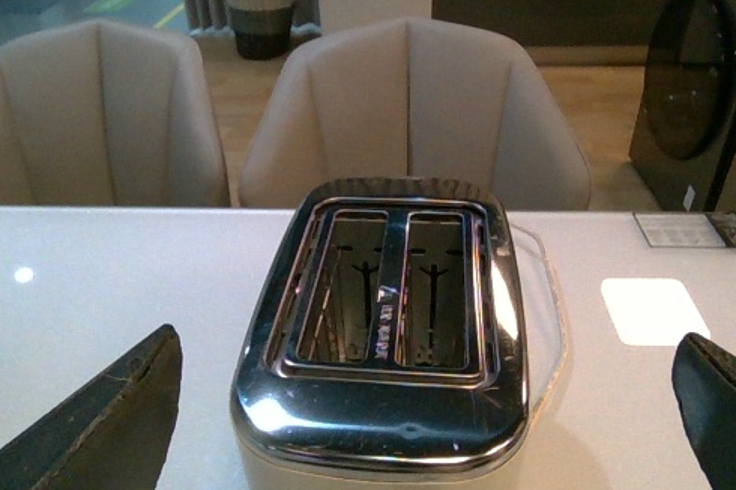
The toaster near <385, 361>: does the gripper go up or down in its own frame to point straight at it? Move the gripper down.
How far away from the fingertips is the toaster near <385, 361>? Something like 213 mm.
